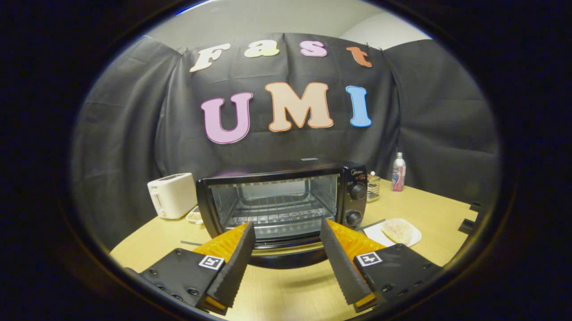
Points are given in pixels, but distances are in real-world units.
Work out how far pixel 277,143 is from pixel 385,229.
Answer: roughly 617 millimetres
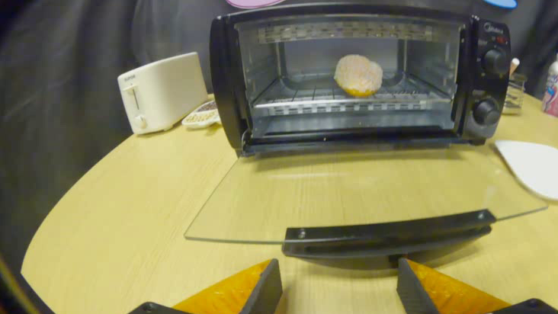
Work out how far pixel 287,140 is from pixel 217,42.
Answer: roughly 146 millimetres
